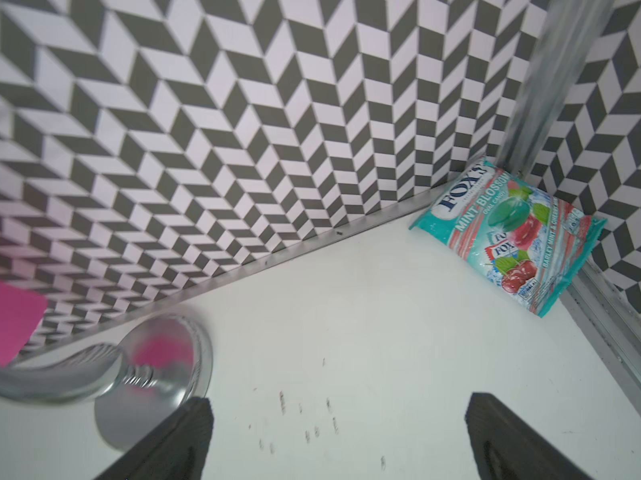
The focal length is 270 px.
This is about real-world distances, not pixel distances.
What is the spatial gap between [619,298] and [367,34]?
0.32 m

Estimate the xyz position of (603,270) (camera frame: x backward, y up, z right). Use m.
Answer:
(-0.272, -0.029, 0.284)

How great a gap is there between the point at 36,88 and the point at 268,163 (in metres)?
0.17

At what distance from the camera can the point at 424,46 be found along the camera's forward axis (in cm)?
22.8

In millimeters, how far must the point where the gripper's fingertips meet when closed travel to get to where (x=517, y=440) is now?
53

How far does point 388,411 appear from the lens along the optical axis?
264mm

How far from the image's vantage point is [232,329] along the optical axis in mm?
350

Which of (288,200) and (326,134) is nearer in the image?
(326,134)

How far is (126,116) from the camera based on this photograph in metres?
0.21

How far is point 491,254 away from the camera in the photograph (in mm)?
303

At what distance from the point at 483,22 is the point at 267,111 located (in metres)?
0.19

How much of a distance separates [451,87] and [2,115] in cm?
36.3

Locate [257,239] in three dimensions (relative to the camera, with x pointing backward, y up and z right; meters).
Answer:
(-0.345, 0.000, -0.081)

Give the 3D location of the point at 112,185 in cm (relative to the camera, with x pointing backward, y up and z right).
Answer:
(-25.0, 4.7, -19.5)

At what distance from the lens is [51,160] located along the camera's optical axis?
0.724ft

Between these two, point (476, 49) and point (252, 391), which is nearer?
point (476, 49)

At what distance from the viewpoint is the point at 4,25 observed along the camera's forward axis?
15.7cm

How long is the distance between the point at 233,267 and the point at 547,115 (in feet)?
1.31

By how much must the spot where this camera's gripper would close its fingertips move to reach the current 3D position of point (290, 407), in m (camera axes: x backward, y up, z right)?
(-0.193, -0.117, -0.037)

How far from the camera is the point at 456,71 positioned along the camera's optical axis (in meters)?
0.25

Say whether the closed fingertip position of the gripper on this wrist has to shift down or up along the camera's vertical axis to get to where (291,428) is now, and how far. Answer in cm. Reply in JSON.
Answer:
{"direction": "down", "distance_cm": 13.2}

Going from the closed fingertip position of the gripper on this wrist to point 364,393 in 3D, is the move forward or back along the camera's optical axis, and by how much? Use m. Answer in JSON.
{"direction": "forward", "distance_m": 0.184}

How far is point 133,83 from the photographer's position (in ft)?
0.64

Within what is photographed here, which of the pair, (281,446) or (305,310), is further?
(305,310)

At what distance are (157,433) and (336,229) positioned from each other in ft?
1.02
